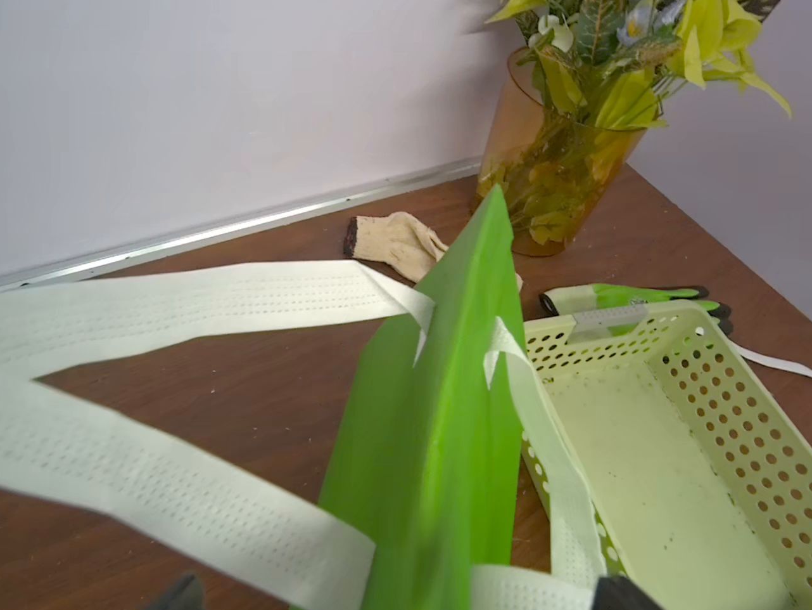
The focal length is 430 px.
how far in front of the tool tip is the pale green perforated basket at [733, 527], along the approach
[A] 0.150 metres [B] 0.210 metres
B
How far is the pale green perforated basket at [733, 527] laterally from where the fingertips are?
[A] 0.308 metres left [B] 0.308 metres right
B
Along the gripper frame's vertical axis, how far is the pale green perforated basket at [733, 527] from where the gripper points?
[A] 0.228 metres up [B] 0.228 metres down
B
